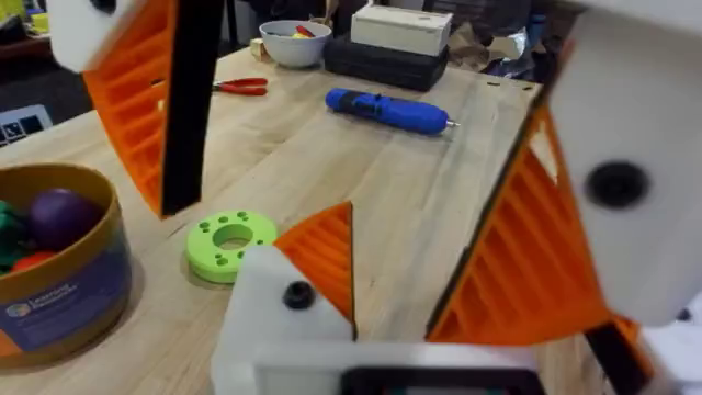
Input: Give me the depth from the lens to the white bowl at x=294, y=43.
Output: 80 centimeters
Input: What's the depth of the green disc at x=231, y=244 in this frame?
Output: 40 centimeters
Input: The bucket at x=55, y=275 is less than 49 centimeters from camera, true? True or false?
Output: true
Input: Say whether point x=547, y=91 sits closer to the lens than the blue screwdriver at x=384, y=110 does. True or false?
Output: true
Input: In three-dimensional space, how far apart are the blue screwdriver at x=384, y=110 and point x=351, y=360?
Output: 57 centimeters
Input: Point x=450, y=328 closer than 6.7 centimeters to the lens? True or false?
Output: false
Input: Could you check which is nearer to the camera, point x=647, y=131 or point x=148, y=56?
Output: point x=647, y=131
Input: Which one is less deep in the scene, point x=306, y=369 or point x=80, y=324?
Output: point x=306, y=369
